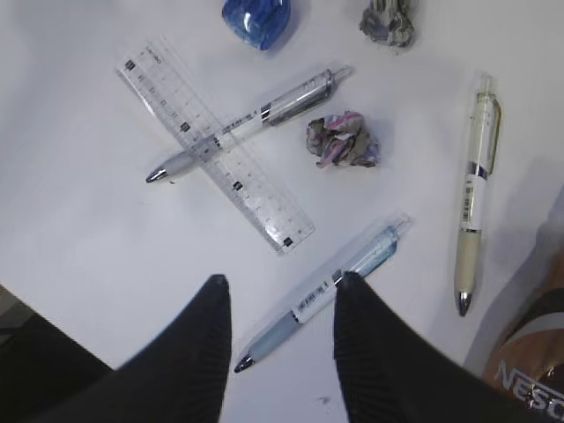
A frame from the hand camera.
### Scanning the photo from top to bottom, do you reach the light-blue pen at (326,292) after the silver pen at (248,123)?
yes

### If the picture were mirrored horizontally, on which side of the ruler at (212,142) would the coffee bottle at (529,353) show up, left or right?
left

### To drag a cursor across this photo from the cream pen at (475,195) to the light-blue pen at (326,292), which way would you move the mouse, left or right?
left

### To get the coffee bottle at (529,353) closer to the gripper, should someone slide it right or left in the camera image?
left

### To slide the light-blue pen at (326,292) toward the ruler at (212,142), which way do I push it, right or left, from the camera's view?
left

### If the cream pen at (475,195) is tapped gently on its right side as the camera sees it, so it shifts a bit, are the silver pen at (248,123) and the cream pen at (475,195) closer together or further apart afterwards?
closer together

